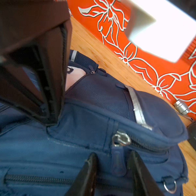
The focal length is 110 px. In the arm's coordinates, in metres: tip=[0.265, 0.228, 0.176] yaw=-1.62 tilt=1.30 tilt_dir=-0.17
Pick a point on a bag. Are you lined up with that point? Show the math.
Bag: pixel (79, 152)
Spot straight below the gripper: (112, 157)
Gap right in the picture ~ -0.027 m
Gap up in the picture ~ 0.002 m
Picture right, in the arm's axes = (cos(yaw), sin(yaw)) = (cos(-1.62), sin(-1.62)) = (-0.049, -0.999)
Picture up, in the arm's axes = (-sin(yaw), cos(yaw)) = (0.999, -0.049)
Move = gap right * picture right + gap up * picture up = -0.027 * (-0.049, -0.999) + 0.002 * (0.999, -0.049) = (0.003, 0.027) m
Goal = tip + move = (0.265, 0.228) + (0.003, 0.027) = (0.268, 0.255) m
Distance to move = sqrt(0.003**2 + 0.027**2) = 0.027 m
Lined up (within 0.02 m)? 0.027 >= 0.02, so no
